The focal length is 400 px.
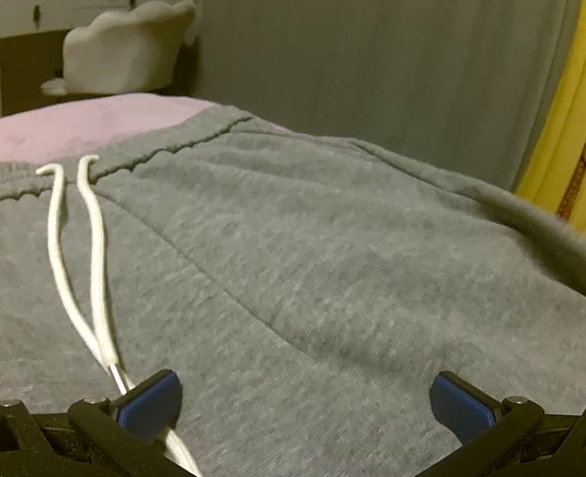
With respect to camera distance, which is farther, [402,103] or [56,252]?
[402,103]

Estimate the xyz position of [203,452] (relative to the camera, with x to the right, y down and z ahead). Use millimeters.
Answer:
(-32, 73, 120)

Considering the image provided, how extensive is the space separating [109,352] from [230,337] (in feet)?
0.17

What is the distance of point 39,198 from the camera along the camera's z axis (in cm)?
21.6

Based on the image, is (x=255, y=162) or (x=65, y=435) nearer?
(x=65, y=435)

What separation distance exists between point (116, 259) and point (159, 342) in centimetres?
5.4

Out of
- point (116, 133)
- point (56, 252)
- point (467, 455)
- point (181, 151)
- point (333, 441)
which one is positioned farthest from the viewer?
point (116, 133)

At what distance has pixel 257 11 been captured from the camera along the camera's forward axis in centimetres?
114.1

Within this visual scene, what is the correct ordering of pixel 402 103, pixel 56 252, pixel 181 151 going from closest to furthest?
pixel 56 252, pixel 181 151, pixel 402 103

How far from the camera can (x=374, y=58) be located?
3.286 ft

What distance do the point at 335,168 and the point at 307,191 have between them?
2.14 inches

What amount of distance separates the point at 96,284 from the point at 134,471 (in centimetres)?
11.5

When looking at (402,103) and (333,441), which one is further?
(402,103)

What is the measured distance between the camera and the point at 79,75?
102.5 cm

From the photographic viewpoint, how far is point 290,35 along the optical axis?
43.79 inches

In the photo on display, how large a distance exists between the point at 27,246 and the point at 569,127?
1.01 meters

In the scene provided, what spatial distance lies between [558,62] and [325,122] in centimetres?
68.8

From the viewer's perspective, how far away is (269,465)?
0.12 m

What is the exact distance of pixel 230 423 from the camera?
130 mm

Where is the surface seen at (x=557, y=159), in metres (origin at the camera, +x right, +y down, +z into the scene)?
(0.633, -0.210, 0.787)

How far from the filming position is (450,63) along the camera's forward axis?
886 millimetres

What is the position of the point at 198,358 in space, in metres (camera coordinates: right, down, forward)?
(-0.038, 0.047, 0.149)

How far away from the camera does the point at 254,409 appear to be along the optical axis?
0.14 metres
